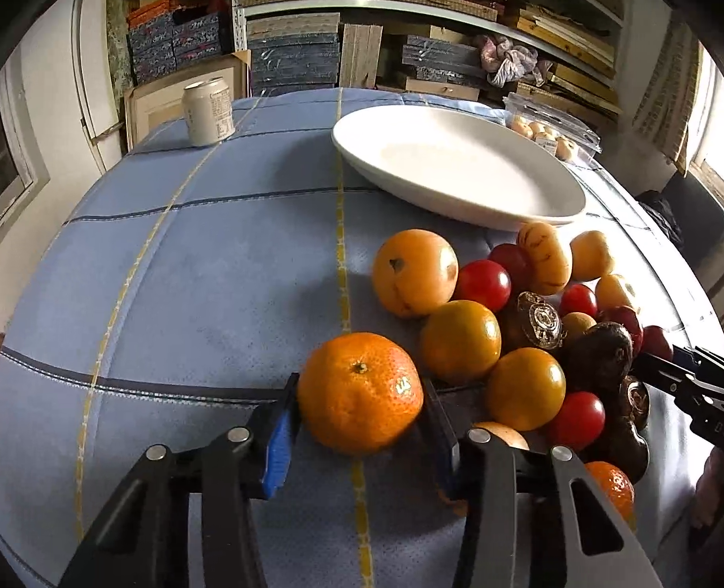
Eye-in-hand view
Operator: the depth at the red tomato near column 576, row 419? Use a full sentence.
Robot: The red tomato near column 576, row 419 is at a depth of 3.7 in.
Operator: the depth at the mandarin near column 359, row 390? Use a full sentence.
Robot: The mandarin near column 359, row 390 is at a depth of 3.5 in.
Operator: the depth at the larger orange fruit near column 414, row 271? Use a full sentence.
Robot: The larger orange fruit near column 414, row 271 is at a depth of 5.1 in.
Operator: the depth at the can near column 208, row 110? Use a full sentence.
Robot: The can near column 208, row 110 is at a depth of 10.4 in.
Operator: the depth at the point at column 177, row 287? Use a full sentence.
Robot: The point at column 177, row 287 is at a depth of 6.2 in.
